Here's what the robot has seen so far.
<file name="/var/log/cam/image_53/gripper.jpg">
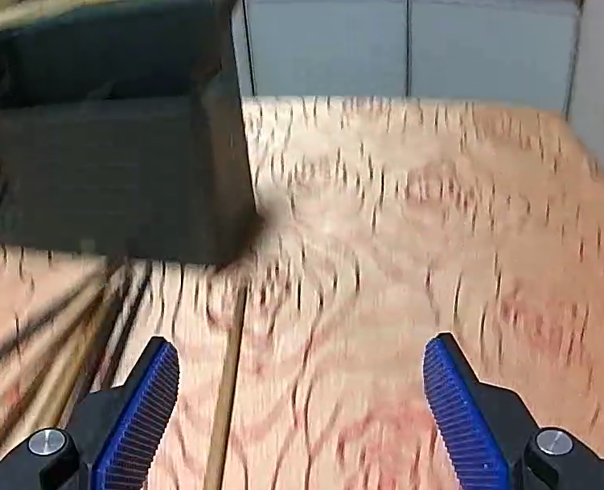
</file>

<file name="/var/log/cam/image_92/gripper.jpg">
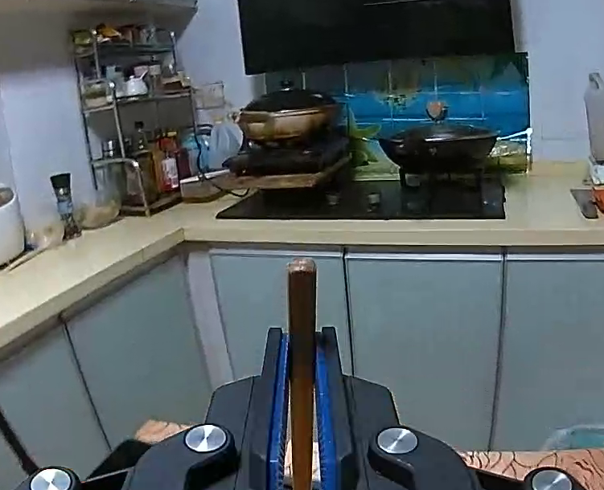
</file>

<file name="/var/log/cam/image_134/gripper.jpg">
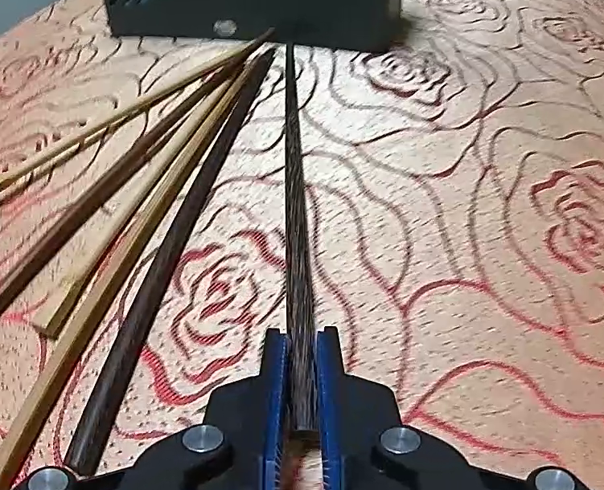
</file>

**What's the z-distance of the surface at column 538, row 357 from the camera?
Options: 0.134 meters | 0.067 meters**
0.134 meters

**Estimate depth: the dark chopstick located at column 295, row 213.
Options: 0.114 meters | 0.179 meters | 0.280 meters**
0.179 meters

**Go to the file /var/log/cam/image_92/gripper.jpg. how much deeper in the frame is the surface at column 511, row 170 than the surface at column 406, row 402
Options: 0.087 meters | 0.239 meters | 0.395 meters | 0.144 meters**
0.239 meters

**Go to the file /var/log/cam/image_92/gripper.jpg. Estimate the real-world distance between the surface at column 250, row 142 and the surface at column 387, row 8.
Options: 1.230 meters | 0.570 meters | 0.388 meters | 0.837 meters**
0.570 meters

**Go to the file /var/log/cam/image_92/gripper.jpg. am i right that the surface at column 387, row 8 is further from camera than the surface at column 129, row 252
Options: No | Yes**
Yes

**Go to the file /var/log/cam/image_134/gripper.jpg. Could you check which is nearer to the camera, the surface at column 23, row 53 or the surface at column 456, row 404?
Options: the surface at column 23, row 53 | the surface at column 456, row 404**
the surface at column 456, row 404

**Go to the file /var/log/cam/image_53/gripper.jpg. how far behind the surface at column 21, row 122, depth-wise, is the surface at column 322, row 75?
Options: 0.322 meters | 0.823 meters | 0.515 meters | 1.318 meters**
0.823 meters

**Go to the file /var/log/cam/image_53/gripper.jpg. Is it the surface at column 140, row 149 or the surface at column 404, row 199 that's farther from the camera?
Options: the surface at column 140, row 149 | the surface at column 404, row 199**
the surface at column 404, row 199

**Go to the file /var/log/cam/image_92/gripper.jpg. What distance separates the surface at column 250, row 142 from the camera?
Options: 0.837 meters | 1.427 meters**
1.427 meters

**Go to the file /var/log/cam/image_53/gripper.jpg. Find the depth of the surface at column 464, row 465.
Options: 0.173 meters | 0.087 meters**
0.087 meters

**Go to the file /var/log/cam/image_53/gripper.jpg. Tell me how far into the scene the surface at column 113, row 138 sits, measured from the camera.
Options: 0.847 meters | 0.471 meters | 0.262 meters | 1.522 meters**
0.262 meters

